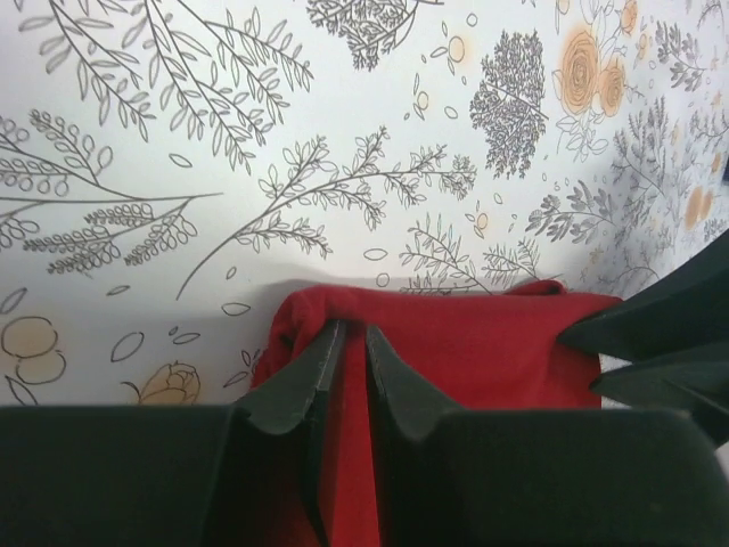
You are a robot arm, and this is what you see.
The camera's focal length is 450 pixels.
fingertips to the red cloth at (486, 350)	0.08 m
